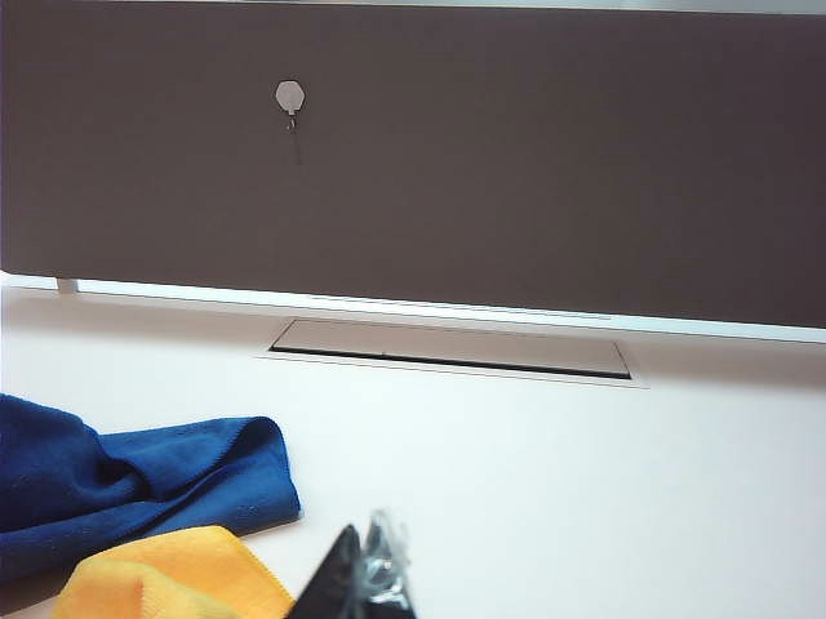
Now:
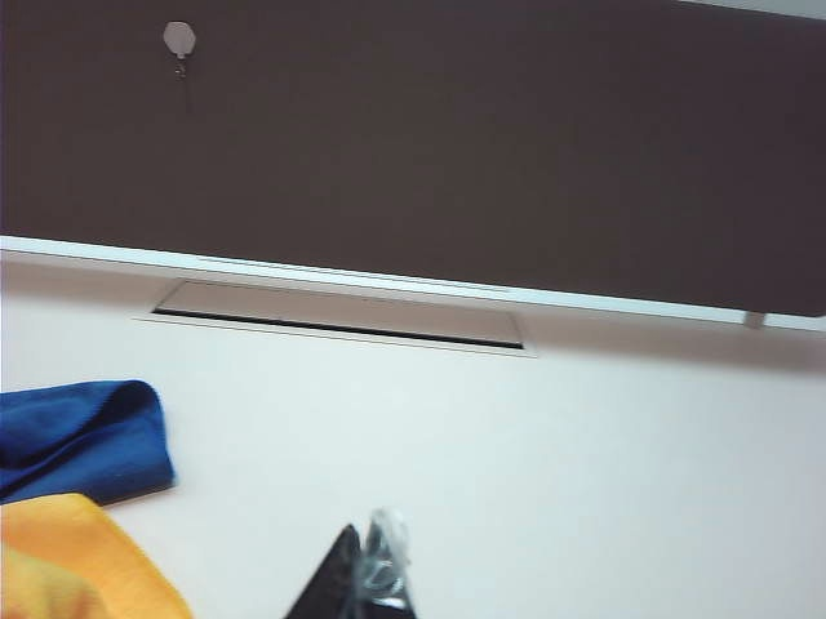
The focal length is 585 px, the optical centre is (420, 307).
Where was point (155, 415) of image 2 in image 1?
[280, 450]
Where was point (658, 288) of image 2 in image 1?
[778, 311]
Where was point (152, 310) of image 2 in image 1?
[269, 348]
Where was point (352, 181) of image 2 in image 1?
[450, 217]
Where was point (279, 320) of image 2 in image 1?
[385, 355]
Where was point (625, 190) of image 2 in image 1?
[735, 210]
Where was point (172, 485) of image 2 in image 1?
[299, 517]
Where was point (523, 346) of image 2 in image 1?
[630, 376]
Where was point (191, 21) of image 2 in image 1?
[301, 79]
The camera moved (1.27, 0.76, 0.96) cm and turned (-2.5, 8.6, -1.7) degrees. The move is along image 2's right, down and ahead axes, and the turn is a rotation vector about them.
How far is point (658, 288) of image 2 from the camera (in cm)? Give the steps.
In image 1: (778, 311)
Lens distortion: small
With the camera's turn undone = (778, 311) rotated by (2.5, -8.6, 1.7) degrees = (667, 295)
Disparity in x = 667 - 658 = 9 px, too small to triangulate
Estimated depth ~ 71.4 cm
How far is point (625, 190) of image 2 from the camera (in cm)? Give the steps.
In image 1: (735, 210)
Lens distortion: small
With the camera's turn undone = (735, 210) rotated by (2.5, -8.6, 1.7) degrees = (634, 198)
Disparity in x = 634 - 625 = 9 px, too small to triangulate
Estimated depth ~ 66.3 cm
